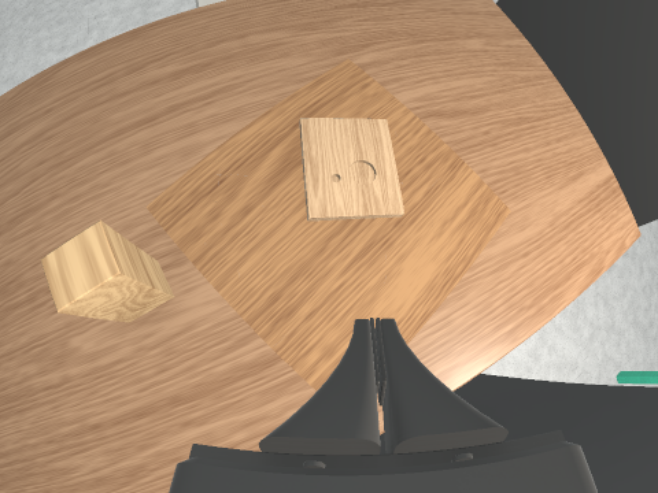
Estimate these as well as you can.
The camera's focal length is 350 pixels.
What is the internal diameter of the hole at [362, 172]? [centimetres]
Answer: 2.5
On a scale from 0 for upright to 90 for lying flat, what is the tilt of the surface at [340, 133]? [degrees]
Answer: 90
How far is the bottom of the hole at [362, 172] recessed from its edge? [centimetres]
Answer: 0.4
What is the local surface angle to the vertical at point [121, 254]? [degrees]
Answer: 0
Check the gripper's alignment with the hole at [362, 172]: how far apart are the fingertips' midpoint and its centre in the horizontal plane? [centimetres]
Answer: 14.5
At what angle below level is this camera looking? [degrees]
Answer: 73
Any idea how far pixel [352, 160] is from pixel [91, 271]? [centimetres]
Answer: 23.0
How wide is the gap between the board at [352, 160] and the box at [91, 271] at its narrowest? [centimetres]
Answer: 12.8
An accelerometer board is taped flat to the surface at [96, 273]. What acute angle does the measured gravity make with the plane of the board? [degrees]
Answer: 90
